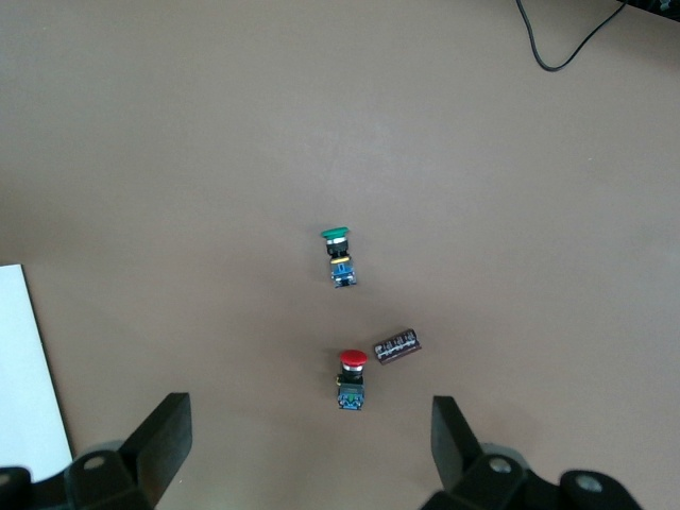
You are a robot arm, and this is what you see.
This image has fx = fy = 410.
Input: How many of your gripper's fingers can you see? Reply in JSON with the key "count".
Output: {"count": 2}
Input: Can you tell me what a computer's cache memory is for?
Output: Cache memory keeps frequently used data close to the processor so it can be accessed faster.
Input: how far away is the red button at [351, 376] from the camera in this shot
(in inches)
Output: 22.5 inches
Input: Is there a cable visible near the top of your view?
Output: Yes, a dark cable is visible near the top.
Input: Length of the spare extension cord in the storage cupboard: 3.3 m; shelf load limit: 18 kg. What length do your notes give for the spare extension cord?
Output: The spare extension cord is 3.3 m long.
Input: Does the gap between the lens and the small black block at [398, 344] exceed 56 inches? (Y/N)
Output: N
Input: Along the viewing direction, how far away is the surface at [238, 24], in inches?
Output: 21.7 inches
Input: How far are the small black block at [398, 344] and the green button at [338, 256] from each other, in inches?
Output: 5.8 inches
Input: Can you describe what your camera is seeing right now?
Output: I see a plain beige-grey surface with two push-button switches, one green-topped and one red-topped, a small dark cylindrical part with light markings, and my black gripper fingers at the bottom edge.
